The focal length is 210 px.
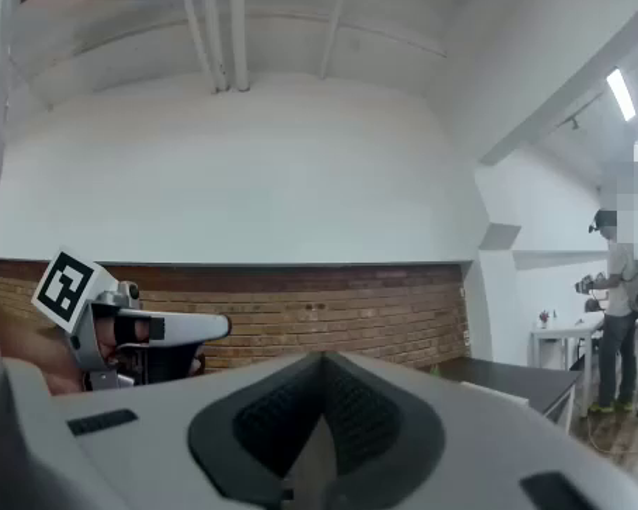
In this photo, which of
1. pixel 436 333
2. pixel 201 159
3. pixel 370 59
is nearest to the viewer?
pixel 201 159

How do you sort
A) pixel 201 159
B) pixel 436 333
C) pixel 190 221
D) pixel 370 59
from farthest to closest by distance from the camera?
pixel 370 59, pixel 436 333, pixel 201 159, pixel 190 221

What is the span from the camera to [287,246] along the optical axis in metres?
1.076

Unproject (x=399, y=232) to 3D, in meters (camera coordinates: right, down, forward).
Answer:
(0.482, -0.134, 1.211)

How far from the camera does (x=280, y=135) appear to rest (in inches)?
49.33

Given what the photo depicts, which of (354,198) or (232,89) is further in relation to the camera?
(232,89)

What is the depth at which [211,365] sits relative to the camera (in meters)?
0.979

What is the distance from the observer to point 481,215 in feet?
3.864

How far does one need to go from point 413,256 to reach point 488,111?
1.213 meters

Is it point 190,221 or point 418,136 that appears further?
point 418,136

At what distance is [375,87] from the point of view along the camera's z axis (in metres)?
1.592

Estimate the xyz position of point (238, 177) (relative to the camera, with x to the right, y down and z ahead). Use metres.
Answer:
(-0.463, -0.441, 1.128)

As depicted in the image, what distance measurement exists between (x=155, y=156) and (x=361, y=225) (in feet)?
4.489

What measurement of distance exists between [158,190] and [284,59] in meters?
1.430

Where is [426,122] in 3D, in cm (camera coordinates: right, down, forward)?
(95.1, -117.1, 157.0)

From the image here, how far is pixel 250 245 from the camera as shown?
104.5 centimetres

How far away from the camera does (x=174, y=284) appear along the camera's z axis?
1053 mm

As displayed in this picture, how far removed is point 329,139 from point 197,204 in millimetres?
922

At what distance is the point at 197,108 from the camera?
4.018ft

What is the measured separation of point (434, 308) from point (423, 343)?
244 millimetres

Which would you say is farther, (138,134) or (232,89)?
(232,89)

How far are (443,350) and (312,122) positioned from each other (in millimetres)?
1781

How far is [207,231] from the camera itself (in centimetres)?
102.4
